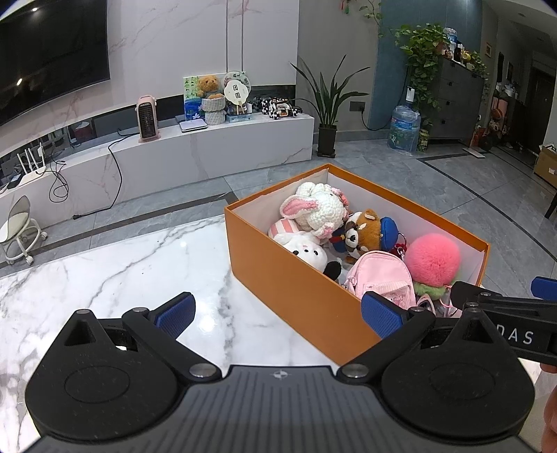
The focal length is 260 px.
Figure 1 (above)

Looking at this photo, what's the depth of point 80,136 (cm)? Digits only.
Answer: 116.6
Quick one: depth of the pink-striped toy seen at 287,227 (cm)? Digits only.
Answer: 36.8
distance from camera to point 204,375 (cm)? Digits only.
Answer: 6.0
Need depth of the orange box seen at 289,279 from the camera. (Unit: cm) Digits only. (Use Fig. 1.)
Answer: 27.1
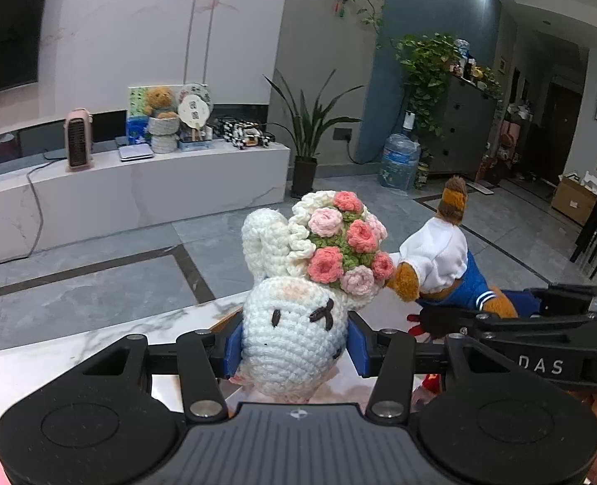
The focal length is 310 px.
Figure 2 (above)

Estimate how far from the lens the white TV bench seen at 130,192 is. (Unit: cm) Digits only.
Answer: 114.9
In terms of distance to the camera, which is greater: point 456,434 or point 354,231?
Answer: point 354,231
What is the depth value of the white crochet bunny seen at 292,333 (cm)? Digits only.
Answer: 11.8
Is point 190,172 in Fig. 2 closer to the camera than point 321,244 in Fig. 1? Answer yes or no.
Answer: No
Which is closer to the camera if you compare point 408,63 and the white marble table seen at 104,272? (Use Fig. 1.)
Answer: white marble table seen at 104,272
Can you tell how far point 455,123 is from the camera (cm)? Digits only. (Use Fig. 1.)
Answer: 216.0
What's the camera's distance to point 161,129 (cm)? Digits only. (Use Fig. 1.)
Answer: 136.1
